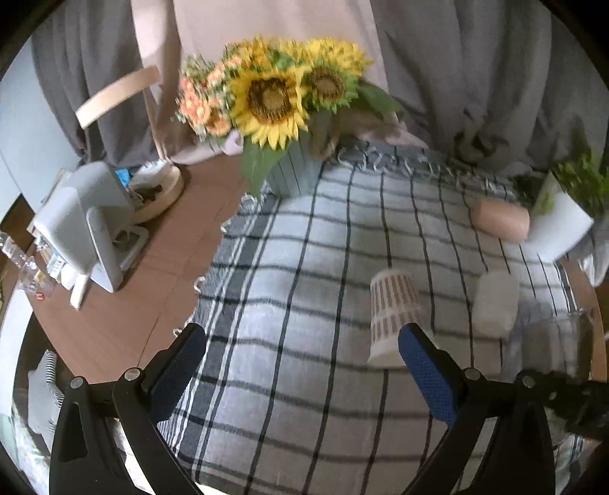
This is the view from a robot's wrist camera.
The difference in camera distance, the spot at pixel (211,223) minus the tablecloth @ (305,305), is 10.7 cm.
From where the picture was taken, the spot at pixel (338,407) is about 20.8 cm away.
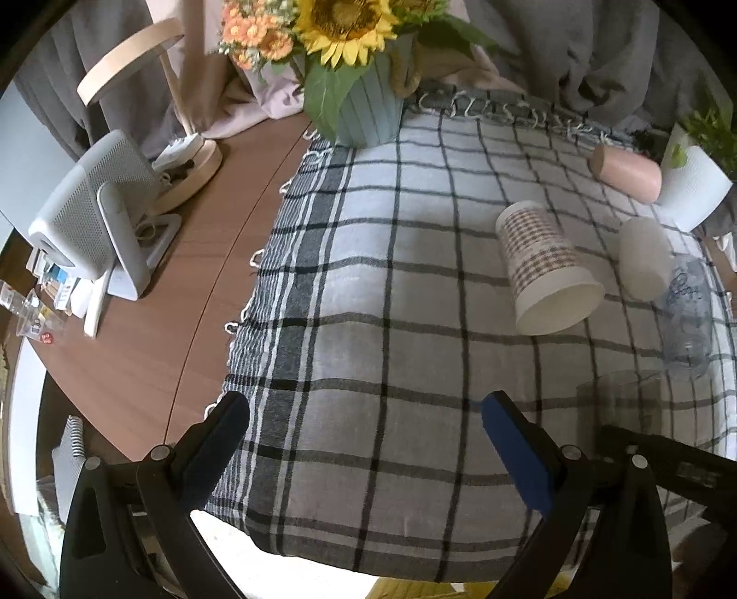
The difference in camera distance, the sunflower vase @ (369,110) minus the checked paper cup @ (543,267), is 12.2 cm.
From where the picture was taken, the spot at pixel (272,344) is about 22.6 cm away.
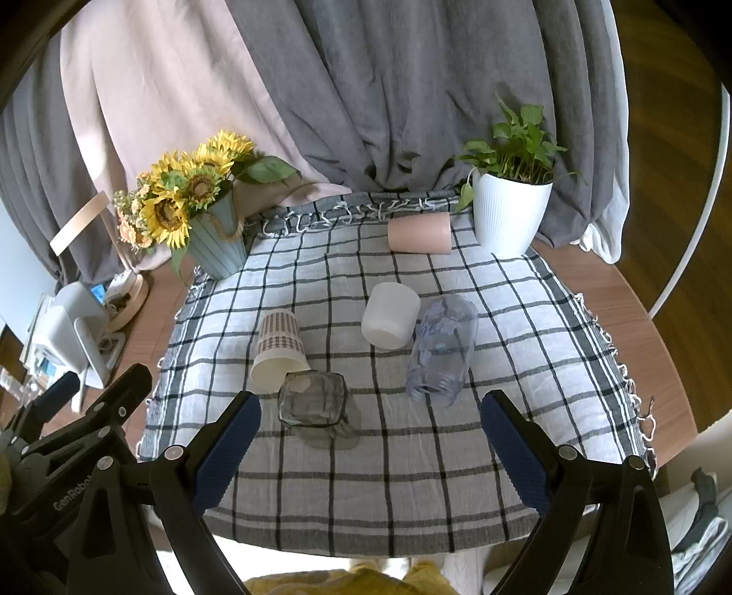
The difference in camera distance, the pink cup @ (420,234) minus the white cup @ (390,315), is 11.8 cm.
From where the picture was taken, the sunflower pot @ (215,250) is about 46.1 cm away.
